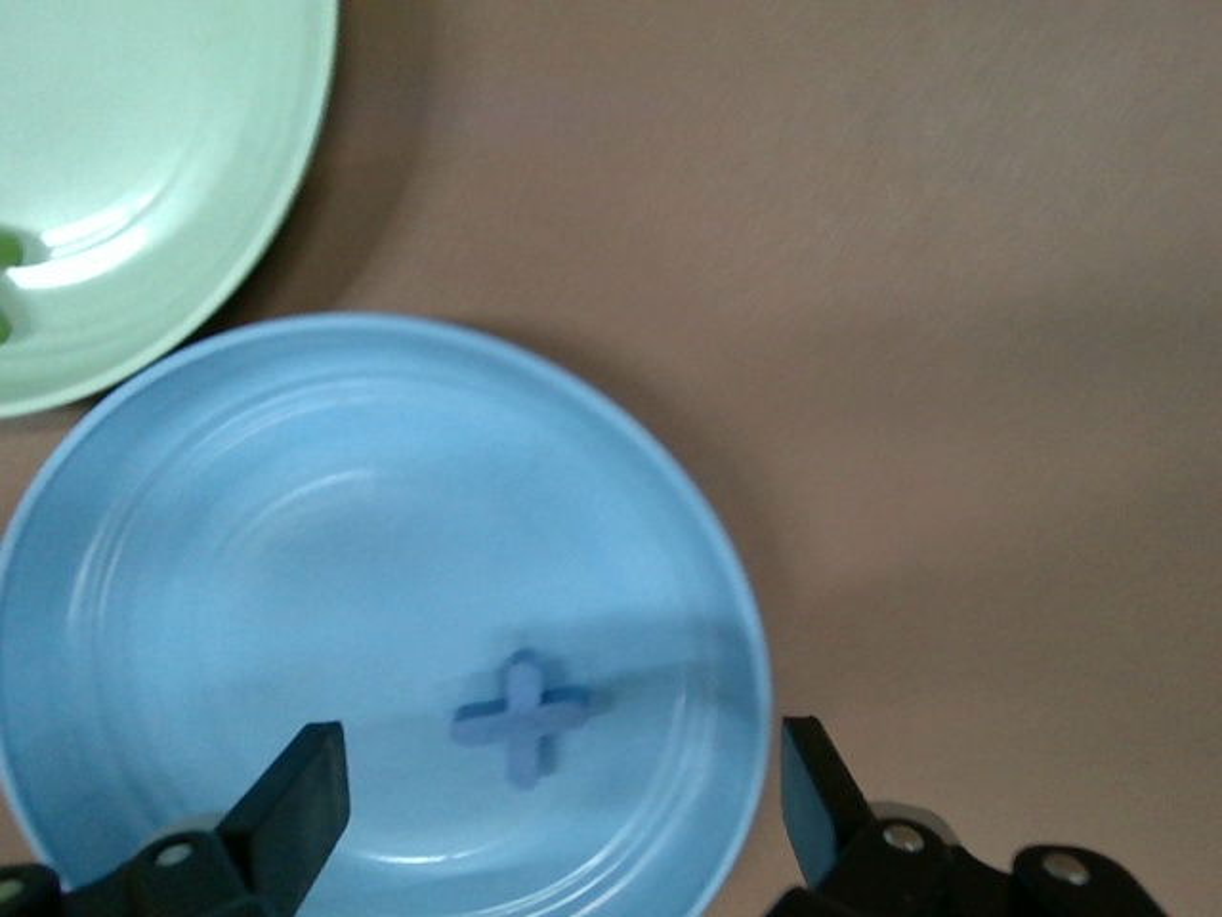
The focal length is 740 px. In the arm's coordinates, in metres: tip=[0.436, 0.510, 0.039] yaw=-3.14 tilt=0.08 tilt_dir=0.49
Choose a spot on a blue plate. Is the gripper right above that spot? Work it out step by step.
Blue plate: pixel (287, 535)
Where the gripper would land: (583, 661)
Error right in the picture ≈ -0.078 m
Error up in the picture ≈ 0.035 m
Picture right, in the arm's axes = (cos(yaw), sin(yaw)) = (cos(-3.14), sin(-3.14)) = (-1.000, -0.002)
Picture up, in the arm's axes = (-sin(yaw), cos(yaw)) = (0.002, -1.000)
Move = error right × picture right + error up × picture up = -0.078 × (-1.000, -0.002) + 0.035 × (0.002, -1.000) = (0.078, -0.035) m
Target = tip + move = (0.436, 0.510) + (0.078, -0.035) = (0.514, 0.475) m
Distance to move = √(0.078² + (-0.035)²) = 0.085 m
Lined up (within 0.02 m)? 0.085 ≥ 0.02, so no
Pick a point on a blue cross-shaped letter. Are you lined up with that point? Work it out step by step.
Blue cross-shaped letter: pixel (522, 713)
Where the gripper would land: (583, 661)
Error right in the picture ≈ -0.015 m
Error up in the picture ≈ -0.010 m
Picture right, in the arm's axes = (cos(yaw), sin(yaw)) = (cos(-3.14), sin(-3.14)) = (-1.000, -0.002)
Picture up, in the arm's axes = (-sin(yaw), cos(yaw)) = (0.002, -1.000)
Move = error right × picture right + error up × picture up = -0.015 × (-1.000, -0.002) + (-0.010) × (0.002, -1.000) = (0.015, 0.010) m
Target = tip + move = (0.436, 0.510) + (0.015, 0.010) = (0.451, 0.520) m
Distance to move = √(0.015² + 0.010²) = 0.018 m
Lined up (within 0.02 m)? 0.018 < 0.02, so yes
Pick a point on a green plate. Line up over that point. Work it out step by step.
Green plate: pixel (153, 151)
Where the gripper would land: (583, 661)
Error right in the picture ≈ -0.106 m
Error up in the picture ≈ 0.133 m
Picture right, in the arm's axes = (cos(yaw), sin(yaw)) = (cos(-3.14), sin(-3.14)) = (-1.000, -0.002)
Picture up, in the arm's axes = (-sin(yaw), cos(yaw)) = (0.002, -1.000)
Move = error right × picture right + error up × picture up = -0.106 × (-1.000, -0.002) + 0.133 × (0.002, -1.000) = (0.106, -0.133) m
Target = tip + move = (0.436, 0.510) + (0.106, -0.133) = (0.542, 0.377) m
Distance to move = √(0.106² + (-0.133)²) = 0.170 m
Lined up before moving (within 0.02 m)? 0.170 ≥ 0.02, so no
